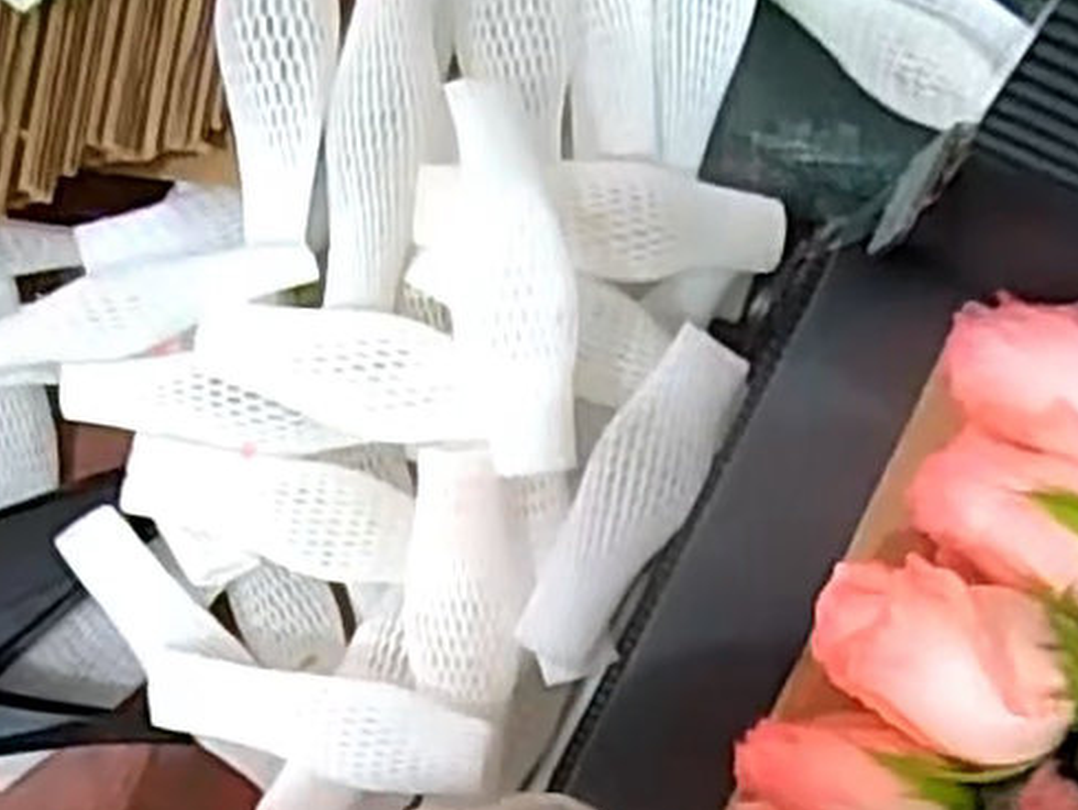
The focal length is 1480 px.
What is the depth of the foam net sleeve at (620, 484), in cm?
35.5
